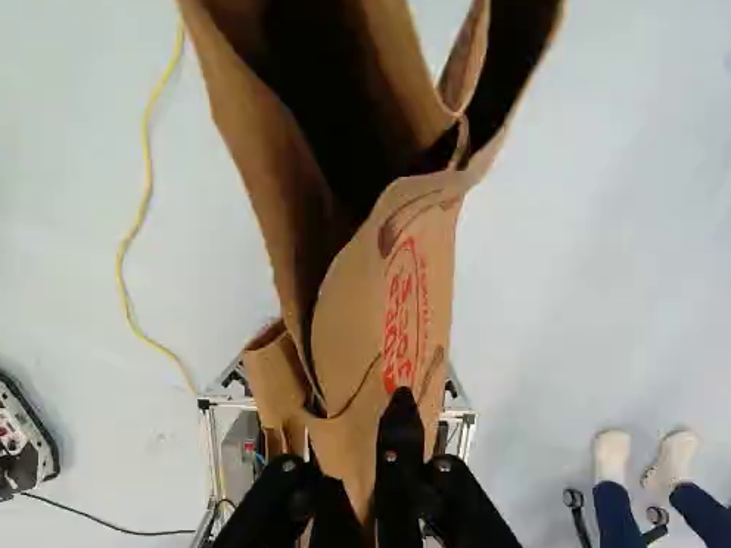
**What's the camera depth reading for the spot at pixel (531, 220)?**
1138 mm

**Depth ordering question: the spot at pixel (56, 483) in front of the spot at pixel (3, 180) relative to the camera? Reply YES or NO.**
NO

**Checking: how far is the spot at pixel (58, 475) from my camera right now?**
1319 mm

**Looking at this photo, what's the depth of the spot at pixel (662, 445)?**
1258 mm

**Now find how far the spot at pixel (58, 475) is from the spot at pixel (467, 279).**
1795 mm

